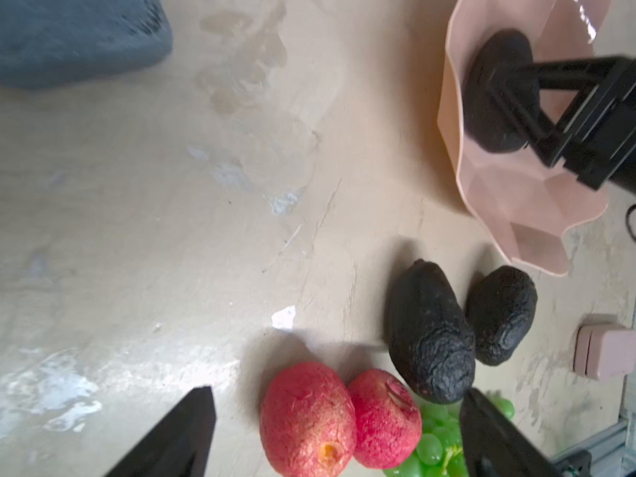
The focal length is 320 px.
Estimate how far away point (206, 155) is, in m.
0.17
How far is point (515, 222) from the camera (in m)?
0.29
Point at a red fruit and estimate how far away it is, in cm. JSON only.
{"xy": [306, 406], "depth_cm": 16.8}
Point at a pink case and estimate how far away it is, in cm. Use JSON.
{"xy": [605, 344], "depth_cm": 44.3}
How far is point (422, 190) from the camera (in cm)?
26.3
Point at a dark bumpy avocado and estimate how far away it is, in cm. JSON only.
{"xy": [433, 337], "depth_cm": 20.8}
